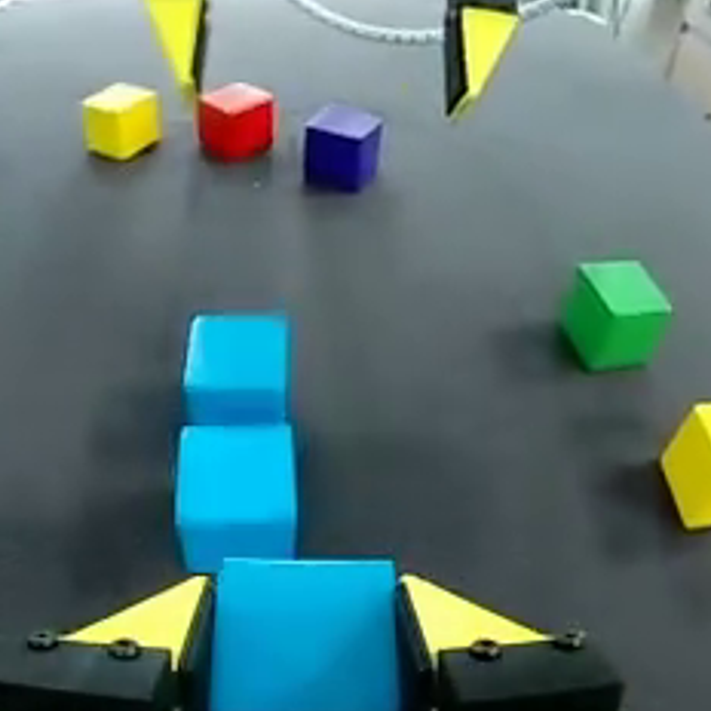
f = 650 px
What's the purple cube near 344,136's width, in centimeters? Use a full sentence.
The breadth of the purple cube near 344,136 is about 4 centimeters.
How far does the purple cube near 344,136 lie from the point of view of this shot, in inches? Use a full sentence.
From the viewpoint of this photo, the purple cube near 344,136 is 12 inches away.
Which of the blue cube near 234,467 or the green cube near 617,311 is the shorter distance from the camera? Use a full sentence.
Weighing the blue cube near 234,467 against the green cube near 617,311 for camera distance, the nearer is the blue cube.
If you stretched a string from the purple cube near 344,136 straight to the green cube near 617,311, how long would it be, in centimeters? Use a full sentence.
The Euclidean distance from the purple cube near 344,136 to the green cube near 617,311 measures 15 centimeters.
